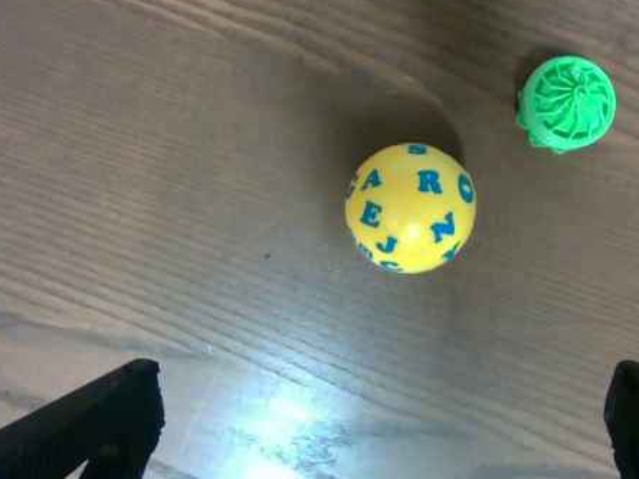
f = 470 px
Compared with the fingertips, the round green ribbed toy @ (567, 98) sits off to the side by 104 millimeters right.
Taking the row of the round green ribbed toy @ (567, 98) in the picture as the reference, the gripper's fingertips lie below it.
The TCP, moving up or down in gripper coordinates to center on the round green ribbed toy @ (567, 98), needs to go 20 millimeters up.
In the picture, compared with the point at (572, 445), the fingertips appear higher.
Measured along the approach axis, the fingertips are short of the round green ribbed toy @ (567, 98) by 188 millimeters.
